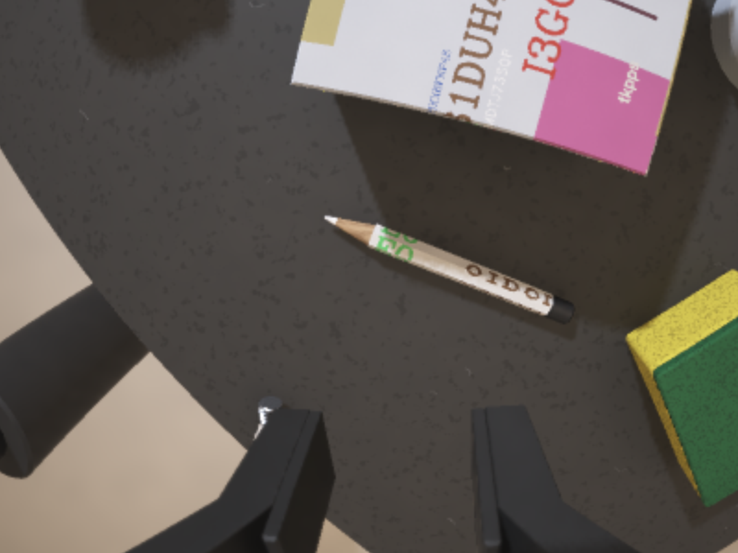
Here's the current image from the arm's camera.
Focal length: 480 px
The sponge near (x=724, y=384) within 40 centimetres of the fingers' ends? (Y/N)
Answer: Y
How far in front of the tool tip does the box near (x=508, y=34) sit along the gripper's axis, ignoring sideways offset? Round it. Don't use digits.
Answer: seven centimetres
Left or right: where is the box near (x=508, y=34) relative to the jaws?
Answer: right
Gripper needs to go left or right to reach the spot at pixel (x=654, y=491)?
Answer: right
